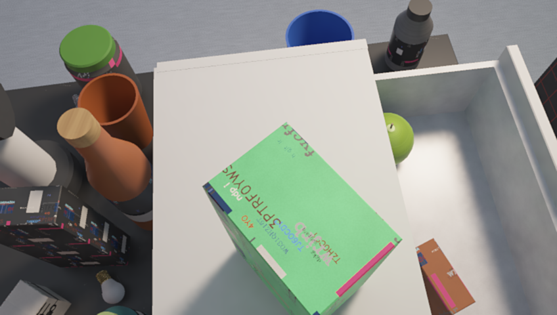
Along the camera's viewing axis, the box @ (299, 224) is 246 millimeters out.
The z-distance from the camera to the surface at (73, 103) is 658 millimeters.
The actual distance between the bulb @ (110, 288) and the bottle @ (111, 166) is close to 178 millimeters.
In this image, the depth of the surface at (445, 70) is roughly 519 millimeters.
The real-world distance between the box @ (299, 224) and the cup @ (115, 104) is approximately 436 millimeters.
